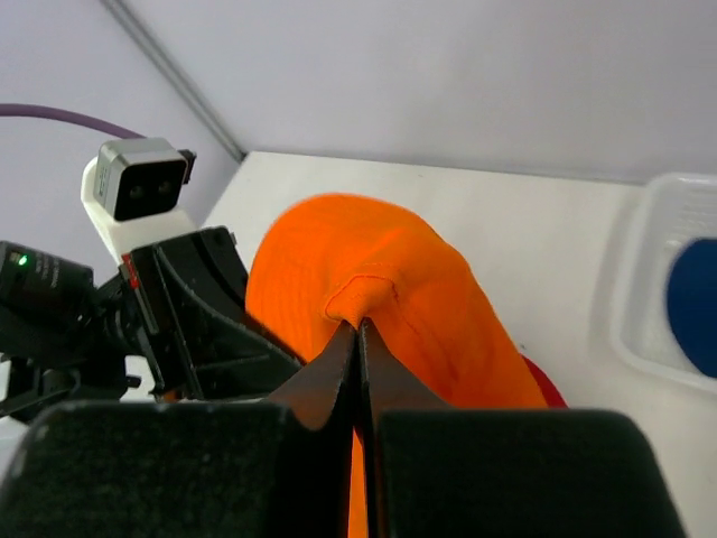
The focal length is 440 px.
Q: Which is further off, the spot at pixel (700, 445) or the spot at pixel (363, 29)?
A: The spot at pixel (363, 29).
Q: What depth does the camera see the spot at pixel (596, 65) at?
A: Approx. 54.0 cm.
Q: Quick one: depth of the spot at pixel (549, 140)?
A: Approx. 67.0 cm.
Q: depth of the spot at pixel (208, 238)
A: Approx. 27.2 cm.
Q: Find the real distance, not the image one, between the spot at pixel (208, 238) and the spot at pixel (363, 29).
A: Approx. 50.1 cm.
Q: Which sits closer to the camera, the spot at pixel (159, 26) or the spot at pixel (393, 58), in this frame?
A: The spot at pixel (393, 58).
